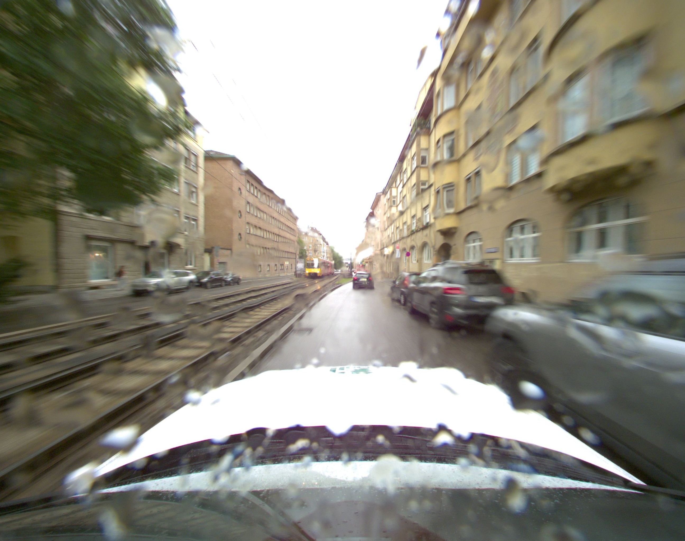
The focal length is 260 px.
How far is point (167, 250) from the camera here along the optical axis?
22895mm

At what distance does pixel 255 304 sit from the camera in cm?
1188

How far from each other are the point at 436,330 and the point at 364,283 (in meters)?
13.8

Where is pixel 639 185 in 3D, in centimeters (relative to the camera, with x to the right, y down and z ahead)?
(682, -193, 597)

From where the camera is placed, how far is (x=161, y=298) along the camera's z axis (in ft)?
47.9

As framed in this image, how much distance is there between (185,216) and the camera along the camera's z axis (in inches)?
1003

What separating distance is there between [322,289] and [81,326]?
14025 millimetres

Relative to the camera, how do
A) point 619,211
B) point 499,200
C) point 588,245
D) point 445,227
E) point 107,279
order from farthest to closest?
1. point 107,279
2. point 445,227
3. point 499,200
4. point 588,245
5. point 619,211

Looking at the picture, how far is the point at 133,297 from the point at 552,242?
20438 millimetres

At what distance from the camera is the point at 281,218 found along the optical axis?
60670mm

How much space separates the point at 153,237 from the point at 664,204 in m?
26.3

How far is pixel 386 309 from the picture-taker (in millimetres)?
10133

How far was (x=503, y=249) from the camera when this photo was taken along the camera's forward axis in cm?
1130

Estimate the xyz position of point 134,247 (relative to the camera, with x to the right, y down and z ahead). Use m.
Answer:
(-15.96, -1.56, 19.22)

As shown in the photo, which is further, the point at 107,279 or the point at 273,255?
the point at 273,255

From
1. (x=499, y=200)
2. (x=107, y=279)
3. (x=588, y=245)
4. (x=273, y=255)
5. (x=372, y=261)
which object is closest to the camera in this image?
(x=588, y=245)

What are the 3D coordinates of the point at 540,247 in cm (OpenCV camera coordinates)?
(684, -74, 905)

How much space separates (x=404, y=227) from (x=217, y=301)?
24851 mm

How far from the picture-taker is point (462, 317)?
586 cm

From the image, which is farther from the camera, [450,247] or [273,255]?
[273,255]

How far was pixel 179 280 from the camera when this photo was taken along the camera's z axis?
17.2 meters

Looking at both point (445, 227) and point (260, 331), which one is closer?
point (260, 331)

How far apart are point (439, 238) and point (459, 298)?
15055 mm
